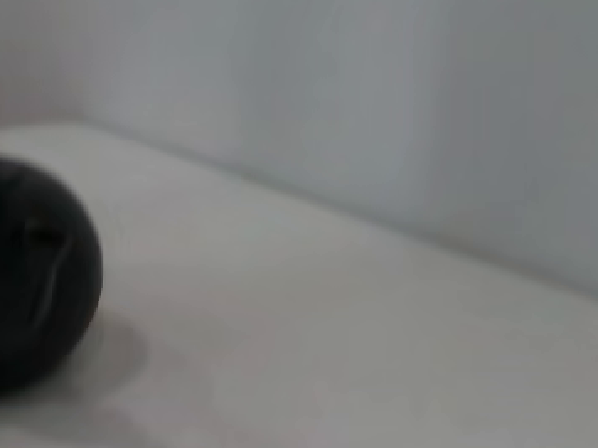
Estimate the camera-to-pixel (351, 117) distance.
64.4 cm or so.

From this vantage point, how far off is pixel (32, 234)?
Around 33.1 cm.

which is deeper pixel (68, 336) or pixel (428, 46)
Looks like pixel (428, 46).

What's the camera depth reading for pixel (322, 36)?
Maybe 64.4 cm.

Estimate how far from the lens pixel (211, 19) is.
Depth: 71.9 cm.

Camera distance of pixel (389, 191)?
Close to 63.7 cm.

